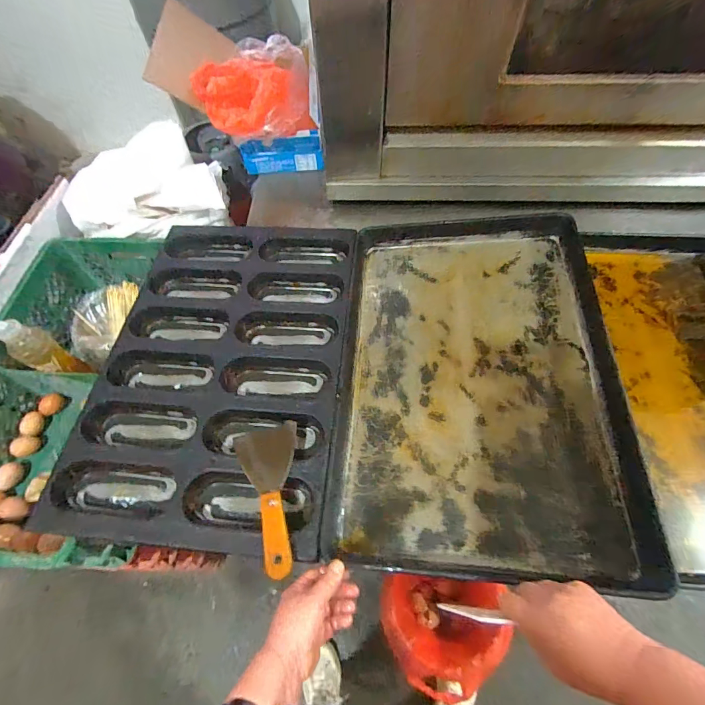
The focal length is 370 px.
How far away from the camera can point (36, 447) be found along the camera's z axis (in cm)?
80.9

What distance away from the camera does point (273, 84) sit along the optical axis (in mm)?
838

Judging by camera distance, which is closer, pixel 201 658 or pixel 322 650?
pixel 322 650

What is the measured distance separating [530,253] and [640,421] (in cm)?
34.1

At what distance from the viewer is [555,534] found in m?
0.482

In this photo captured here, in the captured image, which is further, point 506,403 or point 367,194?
point 367,194

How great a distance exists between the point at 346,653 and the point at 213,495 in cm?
82.7

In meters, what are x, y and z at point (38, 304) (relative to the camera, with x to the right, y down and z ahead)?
(-0.727, -0.111, 0.867)

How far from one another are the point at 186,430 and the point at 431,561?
1.388ft

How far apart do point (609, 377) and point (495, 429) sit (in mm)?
184

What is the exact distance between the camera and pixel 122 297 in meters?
0.880

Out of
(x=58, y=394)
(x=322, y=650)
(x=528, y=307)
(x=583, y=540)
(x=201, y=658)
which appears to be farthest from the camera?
(x=201, y=658)

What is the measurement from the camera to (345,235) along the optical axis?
79.0cm

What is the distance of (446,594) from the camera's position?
3.474ft

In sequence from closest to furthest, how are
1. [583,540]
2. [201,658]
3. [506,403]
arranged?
[583,540], [506,403], [201,658]

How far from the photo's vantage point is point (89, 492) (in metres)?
0.574

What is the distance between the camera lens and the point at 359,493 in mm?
548

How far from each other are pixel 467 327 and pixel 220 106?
30.30 inches

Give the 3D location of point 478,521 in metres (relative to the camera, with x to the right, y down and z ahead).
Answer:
(0.170, 0.227, 0.504)

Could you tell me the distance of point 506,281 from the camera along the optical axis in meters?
0.694

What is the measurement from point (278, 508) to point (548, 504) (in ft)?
1.180

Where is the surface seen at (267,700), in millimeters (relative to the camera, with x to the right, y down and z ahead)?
(-79, 321, 346)

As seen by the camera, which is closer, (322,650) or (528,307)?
(528,307)
